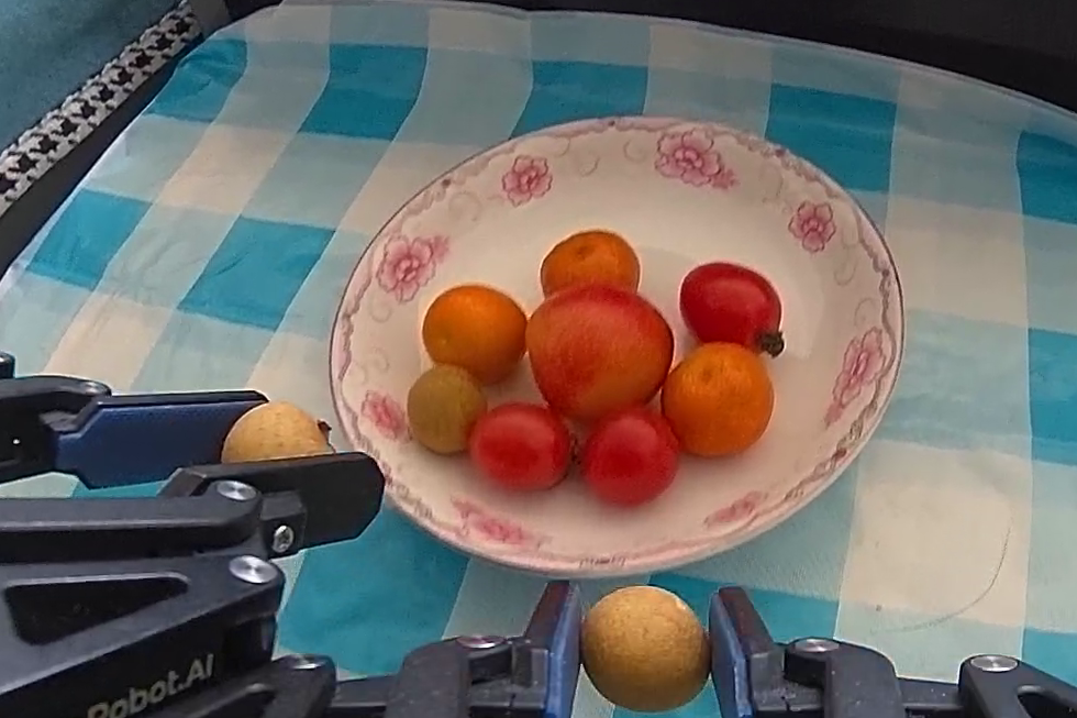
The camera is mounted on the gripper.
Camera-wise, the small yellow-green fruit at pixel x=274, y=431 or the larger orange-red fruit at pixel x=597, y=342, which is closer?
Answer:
the small yellow-green fruit
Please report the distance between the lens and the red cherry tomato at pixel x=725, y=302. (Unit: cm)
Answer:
25.2 cm
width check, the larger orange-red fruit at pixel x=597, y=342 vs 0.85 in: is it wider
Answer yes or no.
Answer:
yes
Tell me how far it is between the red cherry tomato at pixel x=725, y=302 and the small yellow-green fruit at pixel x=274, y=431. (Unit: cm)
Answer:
14.4 cm
